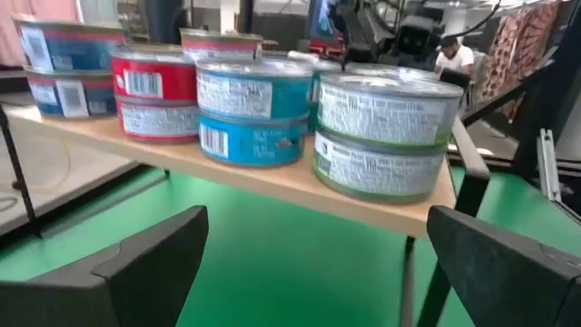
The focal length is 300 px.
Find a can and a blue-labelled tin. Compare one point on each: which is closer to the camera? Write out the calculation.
Can: at (390, 112), depth: about 15.3 cm
Blue-labelled tin: at (239, 142), depth: about 19.8 cm
Depths: 15.3 < 19.8
Answer: can
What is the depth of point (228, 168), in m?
0.20
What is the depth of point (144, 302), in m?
0.07
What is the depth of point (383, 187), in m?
0.17
